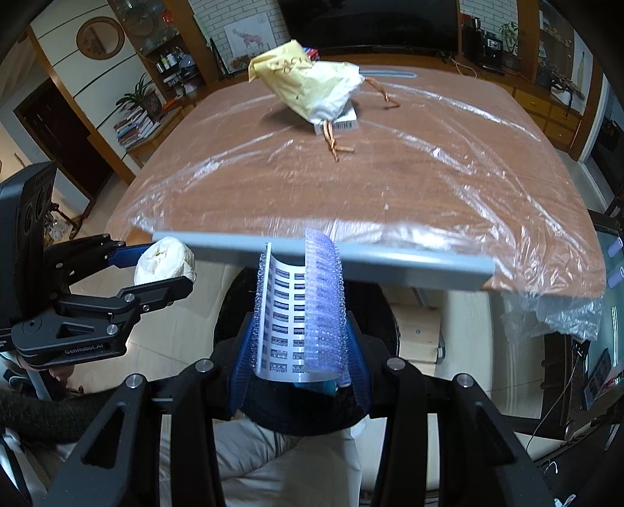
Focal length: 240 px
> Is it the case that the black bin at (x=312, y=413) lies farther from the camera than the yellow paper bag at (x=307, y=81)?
Yes
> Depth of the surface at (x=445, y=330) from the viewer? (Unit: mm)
798
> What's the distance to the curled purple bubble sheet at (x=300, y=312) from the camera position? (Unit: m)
0.107
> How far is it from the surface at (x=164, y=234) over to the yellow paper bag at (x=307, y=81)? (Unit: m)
0.215
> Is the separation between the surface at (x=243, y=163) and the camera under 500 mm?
Yes
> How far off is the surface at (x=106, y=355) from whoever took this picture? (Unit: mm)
93
